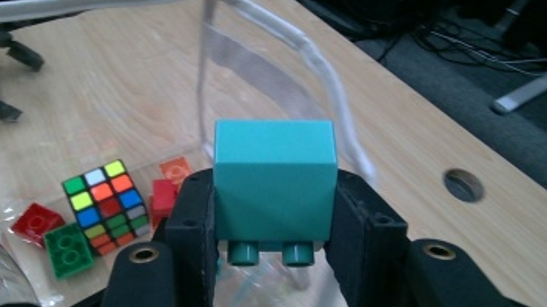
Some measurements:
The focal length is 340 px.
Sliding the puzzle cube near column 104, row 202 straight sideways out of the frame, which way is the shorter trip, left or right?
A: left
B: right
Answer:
A
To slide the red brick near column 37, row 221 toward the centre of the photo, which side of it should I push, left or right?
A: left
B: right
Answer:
A
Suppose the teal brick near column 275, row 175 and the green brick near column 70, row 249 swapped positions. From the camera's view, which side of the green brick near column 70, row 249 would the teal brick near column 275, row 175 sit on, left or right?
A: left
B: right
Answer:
A
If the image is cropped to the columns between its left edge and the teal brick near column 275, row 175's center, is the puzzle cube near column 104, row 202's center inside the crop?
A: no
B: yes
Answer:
B
